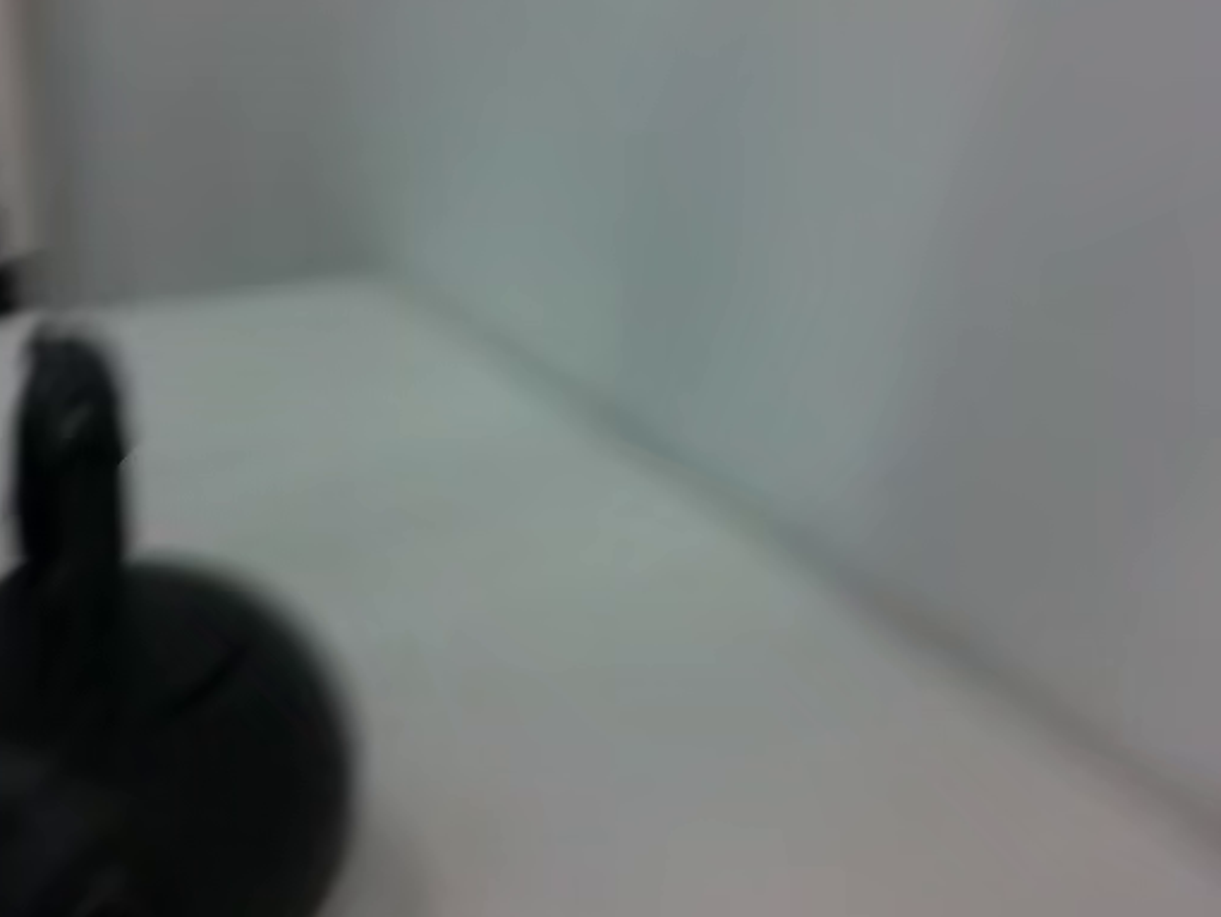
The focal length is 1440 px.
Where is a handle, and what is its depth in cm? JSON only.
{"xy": [70, 446], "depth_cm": 28.4}
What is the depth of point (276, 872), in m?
0.317
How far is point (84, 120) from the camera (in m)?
1.110
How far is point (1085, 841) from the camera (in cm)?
40.7
